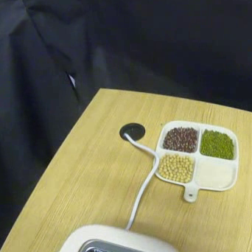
Question: Tell me which of the spot at (152, 27) and the spot at (249, 243) sits nearer to the lens.
Answer: the spot at (249, 243)

Question: Tell me which of the black table grommet at (133, 131) and the white four-part tray at (217, 173) sits nearer to the lens.
Answer: the white four-part tray

Question: Tell me which of the spot at (96, 183) and the spot at (107, 6) sits nearer to the lens.
Answer: the spot at (96, 183)

Question: Tell me which of the spot at (158, 214) and the spot at (152, 25) sits nearer to the lens.
Answer: the spot at (158, 214)

Question: Tell me the distance from the viewpoint to the spot at (117, 114).
Answer: ~58.6 centimeters

